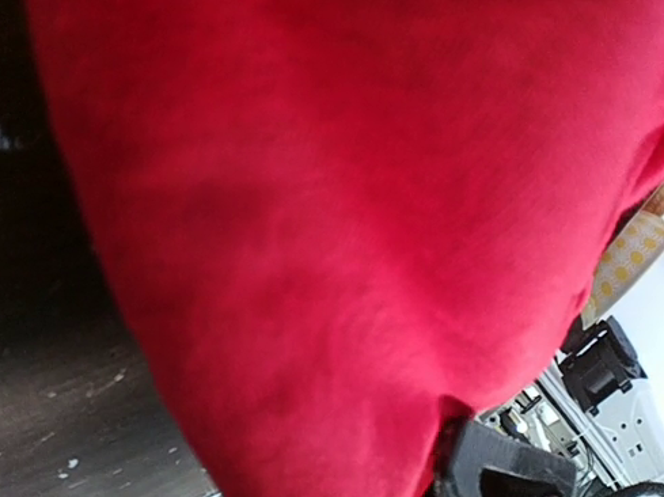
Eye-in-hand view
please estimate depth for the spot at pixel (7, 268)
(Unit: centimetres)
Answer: 4.7 cm.
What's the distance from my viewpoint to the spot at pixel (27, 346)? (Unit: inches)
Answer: 2.3 in.
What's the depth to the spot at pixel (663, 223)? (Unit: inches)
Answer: 11.5 in.
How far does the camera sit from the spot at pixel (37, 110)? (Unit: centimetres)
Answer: 3.7 cm.
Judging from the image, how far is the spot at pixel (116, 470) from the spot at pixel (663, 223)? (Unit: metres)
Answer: 0.377 m.
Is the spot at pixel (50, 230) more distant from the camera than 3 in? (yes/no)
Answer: No.
